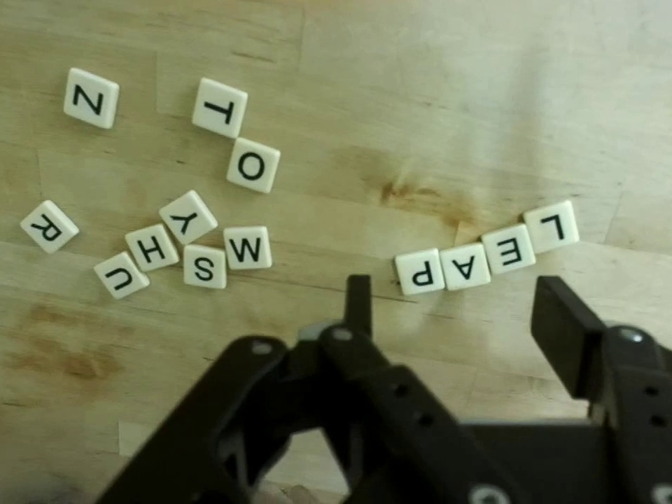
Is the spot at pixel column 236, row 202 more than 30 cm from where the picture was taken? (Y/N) N.
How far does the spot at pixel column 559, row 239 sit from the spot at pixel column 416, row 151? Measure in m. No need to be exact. 0.07 m.
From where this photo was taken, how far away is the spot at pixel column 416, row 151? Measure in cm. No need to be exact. 21 cm.
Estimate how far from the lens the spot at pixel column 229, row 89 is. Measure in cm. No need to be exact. 20 cm.
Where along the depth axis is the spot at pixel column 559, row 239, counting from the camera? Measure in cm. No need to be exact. 21 cm.
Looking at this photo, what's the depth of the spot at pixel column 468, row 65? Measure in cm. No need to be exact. 19 cm.
